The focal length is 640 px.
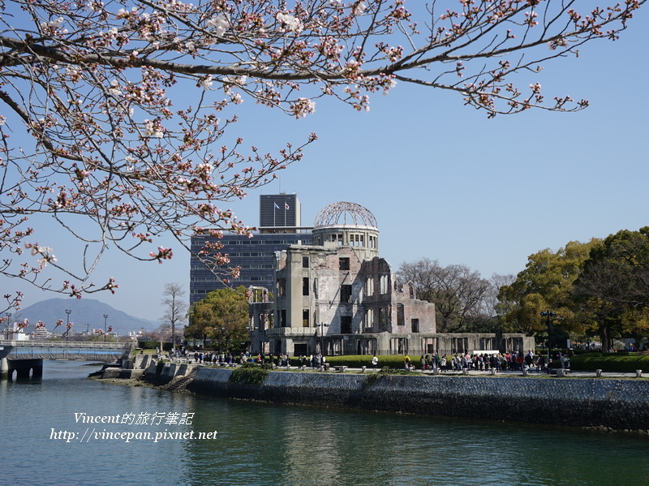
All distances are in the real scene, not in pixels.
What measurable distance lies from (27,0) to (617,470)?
2334 centimetres

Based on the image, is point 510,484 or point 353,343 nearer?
point 510,484

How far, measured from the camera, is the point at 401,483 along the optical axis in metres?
22.4

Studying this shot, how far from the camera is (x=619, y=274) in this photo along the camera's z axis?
43.6m

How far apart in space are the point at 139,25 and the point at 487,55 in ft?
16.2

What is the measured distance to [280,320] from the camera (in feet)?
247

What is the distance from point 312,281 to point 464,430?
42.9 meters

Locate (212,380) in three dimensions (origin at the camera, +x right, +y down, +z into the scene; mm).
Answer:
(-9740, 12043, 56094)

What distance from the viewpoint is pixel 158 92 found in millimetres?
10977

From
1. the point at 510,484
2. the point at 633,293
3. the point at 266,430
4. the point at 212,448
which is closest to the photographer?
the point at 510,484

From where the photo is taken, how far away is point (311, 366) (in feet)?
182

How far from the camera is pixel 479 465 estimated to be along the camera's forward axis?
24.6 metres

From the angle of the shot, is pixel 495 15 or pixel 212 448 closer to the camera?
pixel 495 15

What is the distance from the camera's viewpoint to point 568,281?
59.2 meters

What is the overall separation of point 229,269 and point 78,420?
31.8m

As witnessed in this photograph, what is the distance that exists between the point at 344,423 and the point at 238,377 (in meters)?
17.9

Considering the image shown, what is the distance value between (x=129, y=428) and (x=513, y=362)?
25.8m

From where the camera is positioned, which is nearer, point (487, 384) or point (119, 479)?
point (119, 479)

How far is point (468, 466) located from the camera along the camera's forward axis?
24.5 metres

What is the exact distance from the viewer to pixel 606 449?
26391 mm

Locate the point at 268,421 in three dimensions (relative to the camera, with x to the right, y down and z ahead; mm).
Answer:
(-3302, 10454, 37625)

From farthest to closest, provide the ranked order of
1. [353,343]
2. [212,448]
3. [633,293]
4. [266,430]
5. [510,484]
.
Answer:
[353,343] > [633,293] > [266,430] > [212,448] > [510,484]

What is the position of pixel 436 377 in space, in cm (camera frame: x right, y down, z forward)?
(687, 823, 3925)
